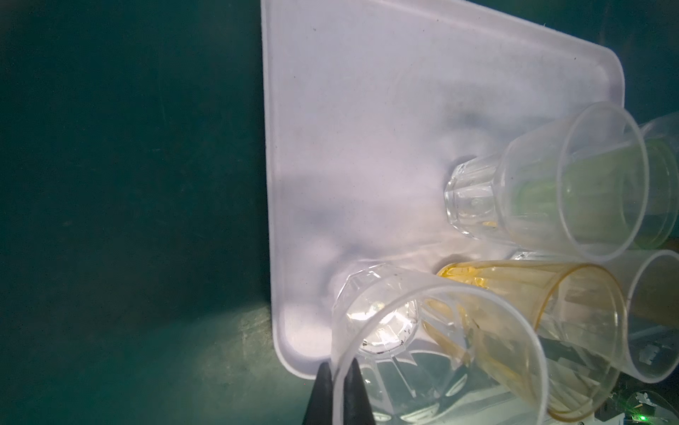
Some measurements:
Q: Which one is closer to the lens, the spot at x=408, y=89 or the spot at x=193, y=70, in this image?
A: the spot at x=193, y=70
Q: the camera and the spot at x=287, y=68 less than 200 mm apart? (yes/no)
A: yes
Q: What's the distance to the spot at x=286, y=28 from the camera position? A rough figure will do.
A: 160 mm
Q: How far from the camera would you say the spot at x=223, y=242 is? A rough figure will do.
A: 157 mm
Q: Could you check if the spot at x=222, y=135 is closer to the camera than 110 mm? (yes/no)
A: no
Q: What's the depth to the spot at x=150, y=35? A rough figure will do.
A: 141 mm
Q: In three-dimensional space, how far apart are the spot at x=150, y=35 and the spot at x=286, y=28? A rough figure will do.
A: 82 mm
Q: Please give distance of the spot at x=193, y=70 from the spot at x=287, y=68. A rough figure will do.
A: 59 mm
